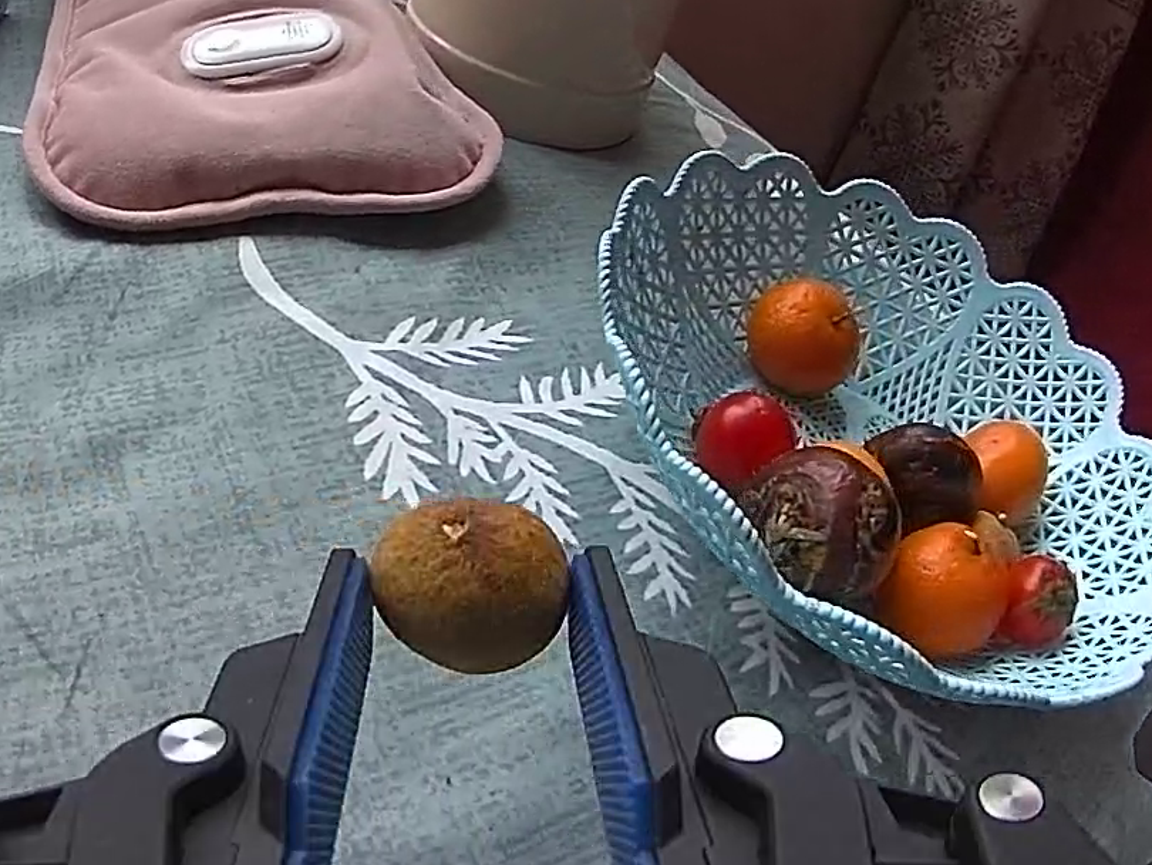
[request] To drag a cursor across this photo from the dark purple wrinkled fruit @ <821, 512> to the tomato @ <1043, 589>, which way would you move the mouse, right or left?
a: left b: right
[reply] b
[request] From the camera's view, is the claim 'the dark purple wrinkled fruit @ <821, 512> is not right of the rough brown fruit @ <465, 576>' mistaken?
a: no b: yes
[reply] b
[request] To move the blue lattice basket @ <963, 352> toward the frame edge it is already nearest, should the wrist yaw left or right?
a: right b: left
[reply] b
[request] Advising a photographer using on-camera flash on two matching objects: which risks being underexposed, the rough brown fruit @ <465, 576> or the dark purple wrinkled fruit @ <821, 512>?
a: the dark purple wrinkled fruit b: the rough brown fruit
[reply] a
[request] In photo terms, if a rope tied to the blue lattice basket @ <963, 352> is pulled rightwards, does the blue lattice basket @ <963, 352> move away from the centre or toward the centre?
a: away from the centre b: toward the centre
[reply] a
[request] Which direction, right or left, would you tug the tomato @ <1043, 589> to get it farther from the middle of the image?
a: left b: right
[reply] b
